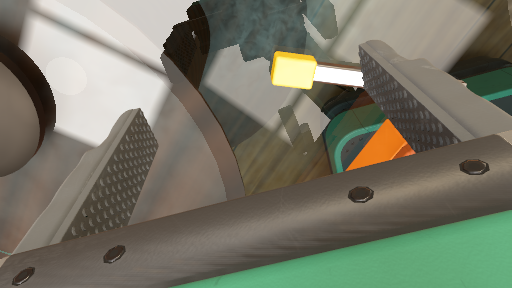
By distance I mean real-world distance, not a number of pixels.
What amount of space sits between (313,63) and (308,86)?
0.56 inches

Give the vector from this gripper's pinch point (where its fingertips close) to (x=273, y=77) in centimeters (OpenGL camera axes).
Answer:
(1.2, 1.7, -3.3)

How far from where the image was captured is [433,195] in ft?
0.21

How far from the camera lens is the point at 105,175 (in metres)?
0.14

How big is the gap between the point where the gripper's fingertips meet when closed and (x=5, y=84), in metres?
0.15

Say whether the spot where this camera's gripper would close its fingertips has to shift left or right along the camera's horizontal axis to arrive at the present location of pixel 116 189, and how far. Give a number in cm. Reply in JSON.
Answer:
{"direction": "left", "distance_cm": 5.2}

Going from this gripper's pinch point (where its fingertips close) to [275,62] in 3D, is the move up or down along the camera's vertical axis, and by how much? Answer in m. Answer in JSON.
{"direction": "up", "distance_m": 0.025}

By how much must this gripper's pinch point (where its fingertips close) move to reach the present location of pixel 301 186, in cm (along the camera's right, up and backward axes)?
(1.1, -3.2, 10.9)

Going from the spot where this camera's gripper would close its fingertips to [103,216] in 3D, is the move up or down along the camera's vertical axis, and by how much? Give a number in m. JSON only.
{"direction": "down", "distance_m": 0.049}

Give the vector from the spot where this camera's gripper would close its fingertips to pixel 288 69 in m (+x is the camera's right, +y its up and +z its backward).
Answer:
(0.021, 0.021, -0.030)

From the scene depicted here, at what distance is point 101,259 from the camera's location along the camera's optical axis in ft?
0.24

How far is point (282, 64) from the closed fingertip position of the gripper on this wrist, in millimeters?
41

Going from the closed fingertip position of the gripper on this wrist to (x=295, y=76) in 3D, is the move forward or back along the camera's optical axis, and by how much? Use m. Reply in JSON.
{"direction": "forward", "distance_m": 0.033}

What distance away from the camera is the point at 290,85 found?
0.721ft

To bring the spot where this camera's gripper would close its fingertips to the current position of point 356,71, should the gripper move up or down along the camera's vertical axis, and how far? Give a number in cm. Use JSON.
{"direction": "up", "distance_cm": 2.1}

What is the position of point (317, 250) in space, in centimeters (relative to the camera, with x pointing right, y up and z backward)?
(1.0, -1.8, -6.1)

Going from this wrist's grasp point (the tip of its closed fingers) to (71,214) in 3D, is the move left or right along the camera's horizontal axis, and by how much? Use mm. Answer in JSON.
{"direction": "left", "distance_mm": 56}

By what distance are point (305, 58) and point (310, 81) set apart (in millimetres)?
14

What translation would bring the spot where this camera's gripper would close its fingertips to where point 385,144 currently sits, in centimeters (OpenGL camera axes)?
(8.5, -2.4, -4.8)

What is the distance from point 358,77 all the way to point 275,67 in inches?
2.09
